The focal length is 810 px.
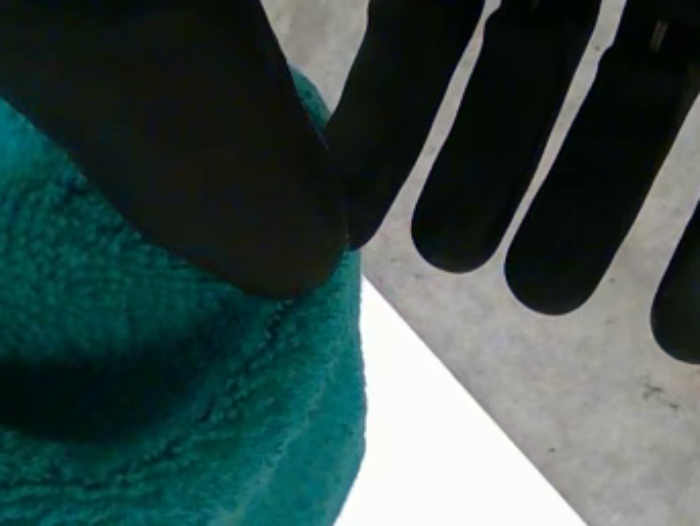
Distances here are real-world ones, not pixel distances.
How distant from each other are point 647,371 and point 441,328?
159 millimetres

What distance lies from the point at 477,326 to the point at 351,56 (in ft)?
0.740

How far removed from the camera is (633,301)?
557mm

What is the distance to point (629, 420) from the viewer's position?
22.28 inches

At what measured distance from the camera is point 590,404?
22.70 inches

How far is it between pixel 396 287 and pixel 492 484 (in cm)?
17.9

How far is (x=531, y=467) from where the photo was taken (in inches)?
23.17

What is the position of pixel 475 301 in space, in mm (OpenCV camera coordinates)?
(96, 29, 606)

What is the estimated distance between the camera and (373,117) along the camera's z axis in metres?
0.133

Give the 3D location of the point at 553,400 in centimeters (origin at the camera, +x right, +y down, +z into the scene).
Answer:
(15.3, 10.3, 58.9)

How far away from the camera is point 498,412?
0.606m

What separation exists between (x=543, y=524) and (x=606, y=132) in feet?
1.494

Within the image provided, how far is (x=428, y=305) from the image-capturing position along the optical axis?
62.2 centimetres

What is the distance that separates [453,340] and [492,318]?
3.6cm

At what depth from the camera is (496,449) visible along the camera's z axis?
570mm

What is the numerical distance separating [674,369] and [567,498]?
0.130m

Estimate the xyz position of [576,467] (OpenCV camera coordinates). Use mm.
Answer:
(171, 154, 586)

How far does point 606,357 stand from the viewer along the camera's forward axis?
569 millimetres
